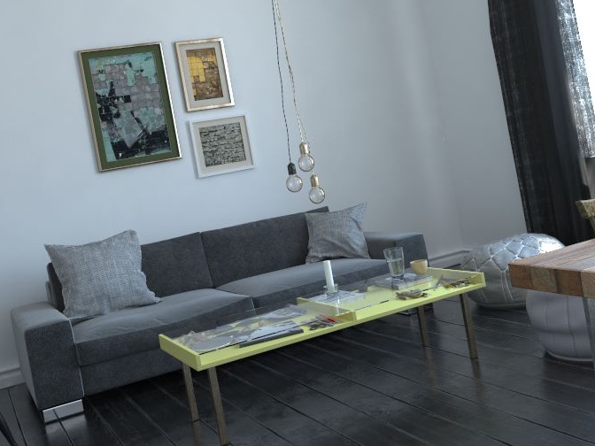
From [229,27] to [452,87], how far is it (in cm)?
182

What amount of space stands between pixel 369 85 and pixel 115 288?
8.56ft

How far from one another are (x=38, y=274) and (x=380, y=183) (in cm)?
256

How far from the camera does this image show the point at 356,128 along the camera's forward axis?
6.00 m

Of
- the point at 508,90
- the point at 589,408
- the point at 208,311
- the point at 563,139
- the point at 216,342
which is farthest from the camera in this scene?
the point at 216,342

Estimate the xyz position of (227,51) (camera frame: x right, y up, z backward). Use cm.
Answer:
(-51, 123, -559)

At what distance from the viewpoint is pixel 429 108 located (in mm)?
6265

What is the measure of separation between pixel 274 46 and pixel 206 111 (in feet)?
2.40

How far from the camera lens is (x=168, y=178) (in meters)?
5.43

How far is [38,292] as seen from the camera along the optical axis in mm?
5116

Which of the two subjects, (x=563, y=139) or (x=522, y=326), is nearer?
(x=522, y=326)

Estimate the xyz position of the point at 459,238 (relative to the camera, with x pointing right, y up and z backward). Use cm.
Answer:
(134, -13, -638)

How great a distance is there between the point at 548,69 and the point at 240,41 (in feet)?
7.20

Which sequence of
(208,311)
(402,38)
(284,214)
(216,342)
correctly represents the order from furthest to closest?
(216,342)
(402,38)
(284,214)
(208,311)

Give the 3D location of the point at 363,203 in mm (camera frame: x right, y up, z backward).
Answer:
(447, 130, -5264)

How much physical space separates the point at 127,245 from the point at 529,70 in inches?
111

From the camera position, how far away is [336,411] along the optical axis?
11.0 feet

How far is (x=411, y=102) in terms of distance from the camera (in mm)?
6197

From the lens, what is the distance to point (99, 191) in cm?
526

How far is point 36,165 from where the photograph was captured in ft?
16.7

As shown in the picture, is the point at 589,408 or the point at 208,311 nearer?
the point at 589,408

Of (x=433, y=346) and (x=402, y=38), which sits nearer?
(x=433, y=346)

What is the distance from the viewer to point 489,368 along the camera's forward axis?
3507mm
